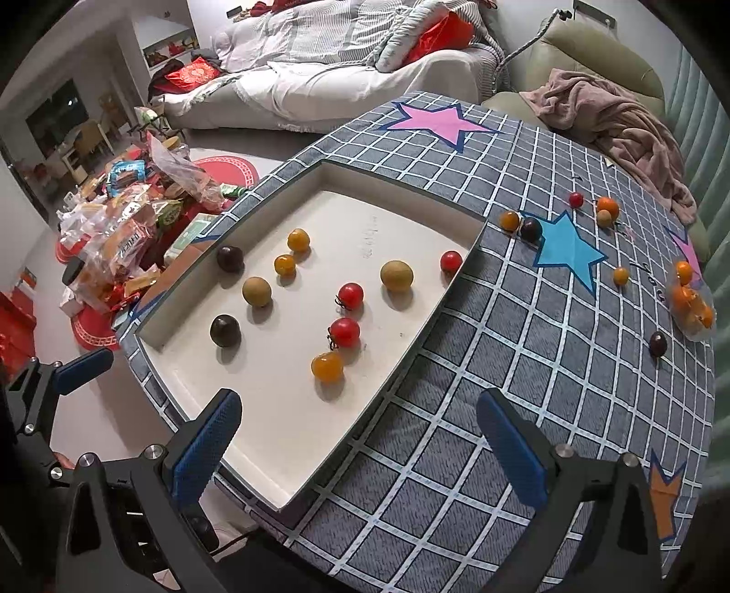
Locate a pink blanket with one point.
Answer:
[616,123]

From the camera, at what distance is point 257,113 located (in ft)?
4.08

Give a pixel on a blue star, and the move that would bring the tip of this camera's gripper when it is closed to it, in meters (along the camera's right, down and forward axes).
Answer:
(566, 249), offset (0.242, -0.110, 0.126)

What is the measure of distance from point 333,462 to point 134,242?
24.48 inches

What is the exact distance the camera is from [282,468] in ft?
0.58

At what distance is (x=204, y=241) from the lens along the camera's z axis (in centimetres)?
29.6

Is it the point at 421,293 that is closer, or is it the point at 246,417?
the point at 246,417

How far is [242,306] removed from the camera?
9.72 inches

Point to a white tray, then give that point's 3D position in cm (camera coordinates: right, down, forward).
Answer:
[273,411], at (-6.5, 7.6, 19.9)

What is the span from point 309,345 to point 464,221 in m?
0.19

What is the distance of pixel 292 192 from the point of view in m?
0.30

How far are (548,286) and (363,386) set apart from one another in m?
0.21

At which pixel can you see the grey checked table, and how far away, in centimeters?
[525, 365], 20.1 centimeters

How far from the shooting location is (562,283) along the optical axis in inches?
9.25

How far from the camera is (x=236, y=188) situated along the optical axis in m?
0.66

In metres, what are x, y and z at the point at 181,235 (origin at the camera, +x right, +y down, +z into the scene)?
(-0.403, -0.176, 0.533)

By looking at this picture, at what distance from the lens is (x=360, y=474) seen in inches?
6.90

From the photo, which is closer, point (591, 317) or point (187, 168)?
point (591, 317)

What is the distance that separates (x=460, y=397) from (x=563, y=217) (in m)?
0.28

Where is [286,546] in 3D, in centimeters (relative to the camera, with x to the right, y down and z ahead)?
(-5.2, 17.1, 14.6)

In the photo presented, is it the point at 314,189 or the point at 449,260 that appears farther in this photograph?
the point at 314,189
